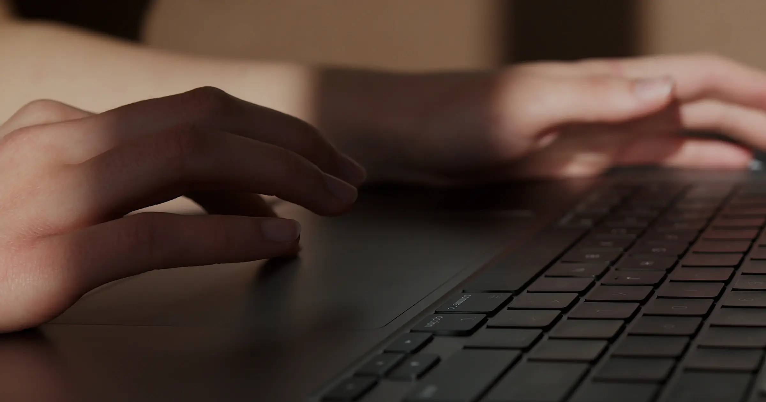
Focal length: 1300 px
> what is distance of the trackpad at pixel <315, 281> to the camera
around 35.4cm
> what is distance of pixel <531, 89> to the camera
around 49.0cm
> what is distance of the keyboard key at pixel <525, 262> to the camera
around 35.8cm
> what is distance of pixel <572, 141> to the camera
around 53.2cm
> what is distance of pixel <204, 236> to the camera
around 33.1cm
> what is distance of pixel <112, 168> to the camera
around 33.5cm
